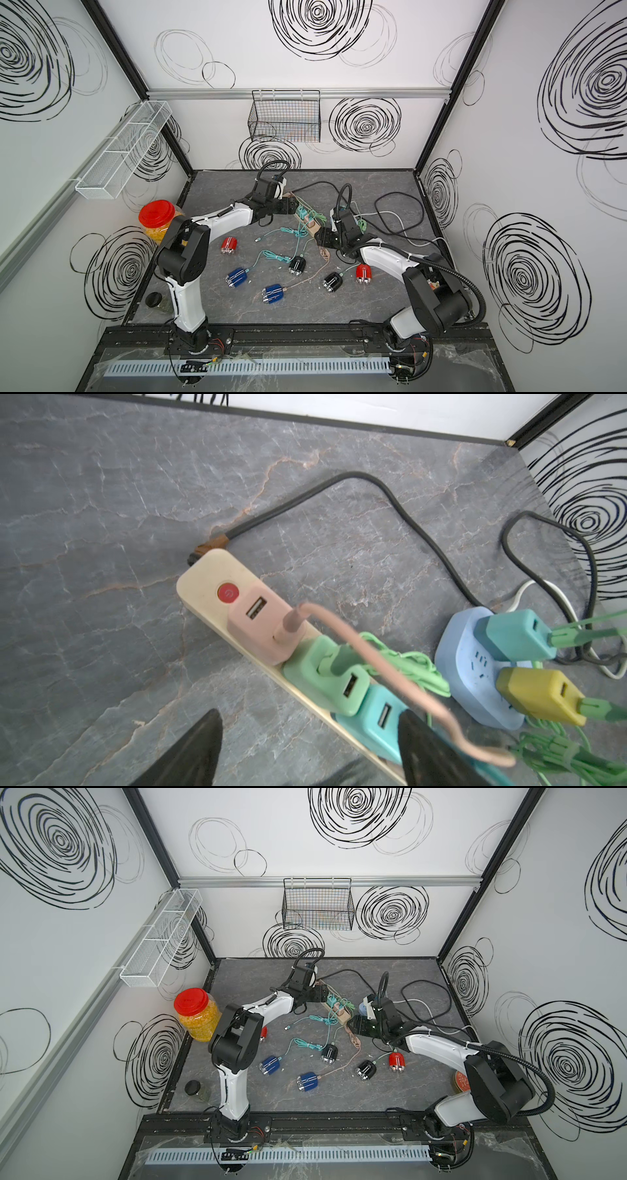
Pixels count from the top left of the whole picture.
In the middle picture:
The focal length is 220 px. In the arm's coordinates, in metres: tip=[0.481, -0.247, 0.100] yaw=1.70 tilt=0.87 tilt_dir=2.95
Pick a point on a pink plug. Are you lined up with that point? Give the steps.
Pink plug: at (290, 624)
Going straight down, the gripper lands at: (272, 698)
Error right in the picture ≈ -0.010 m (measured in the arm's xy plane; from this camera angle, the point appears right of the landing spot)
Error up in the picture ≈ 0.038 m
Picture right, in the arm's axes = (cos(yaw), sin(yaw)) = (cos(1.70), sin(1.70)) = (-0.129, 0.992)
Picture up, in the arm's axes = (-sin(yaw), cos(yaw)) = (-0.992, -0.129)
Move = error right × picture right + error up × picture up = -0.010 × (-0.129, 0.992) + 0.038 × (-0.992, -0.129) = (-0.036, -0.015) m
Target = tip + move = (0.481, -0.247) + (-0.036, -0.015) = (0.445, -0.262) m
Distance to move = √((-0.036)² + (-0.015)²) = 0.039 m
Lined up (within 0.02 m)? 0.039 ≥ 0.02, so no
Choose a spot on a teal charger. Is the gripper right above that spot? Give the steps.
Teal charger: at (370, 726)
Going straight down, the gripper lands at: (272, 698)
Error right in the picture ≈ 0.038 m
Error up in the picture ≈ -0.009 m
Picture right, in the arm's axes = (cos(yaw), sin(yaw)) = (cos(1.70), sin(1.70)) = (-0.129, 0.992)
Picture up, in the arm's axes = (-sin(yaw), cos(yaw)) = (-0.992, -0.129)
Move = error right × picture right + error up × picture up = 0.038 × (-0.129, 0.992) + (-0.009) × (-0.992, -0.129) = (0.004, 0.039) m
Target = tip + move = (0.481, -0.247) + (0.004, 0.039) = (0.485, -0.208) m
Distance to move = √(0.004² + 0.039²) = 0.039 m
Lined up (within 0.02 m)? 0.039 ≥ 0.02, so no
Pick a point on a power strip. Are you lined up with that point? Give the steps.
Power strip: at (203, 578)
Going straight down, the gripper lands at: (272, 698)
Error right in the picture ≈ -0.059 m
Error up in the picture ≈ 0.078 m
Picture right, in the arm's axes = (cos(yaw), sin(yaw)) = (cos(1.70), sin(1.70)) = (-0.129, 0.992)
Picture up, in the arm's axes = (-sin(yaw), cos(yaw)) = (-0.992, -0.129)
Move = error right × picture right + error up × picture up = -0.059 × (-0.129, 0.992) + 0.078 × (-0.992, -0.129) = (-0.070, -0.069) m
Target = tip + move = (0.481, -0.247) + (-0.070, -0.069) = (0.411, -0.316) m
Distance to move = √((-0.070)² + (-0.069)²) = 0.098 m
Lined up (within 0.02 m)? 0.098 ≥ 0.02, so no
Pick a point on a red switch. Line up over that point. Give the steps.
Red switch: at (227, 593)
Going straight down, the gripper lands at: (272, 698)
Error right in the picture ≈ -0.042 m
Error up in the picture ≈ 0.069 m
Picture right, in the arm's axes = (cos(yaw), sin(yaw)) = (cos(1.70), sin(1.70)) = (-0.129, 0.992)
Picture up, in the arm's axes = (-sin(yaw), cos(yaw)) = (-0.992, -0.129)
Move = error right × picture right + error up × picture up = -0.042 × (-0.129, 0.992) + 0.069 × (-0.992, -0.129) = (-0.063, -0.051) m
Target = tip + move = (0.481, -0.247) + (-0.063, -0.051) = (0.418, -0.298) m
Distance to move = √((-0.063)² + (-0.051)²) = 0.081 m
Lined up before the move (within 0.02 m)? 0.081 ≥ 0.02, so no
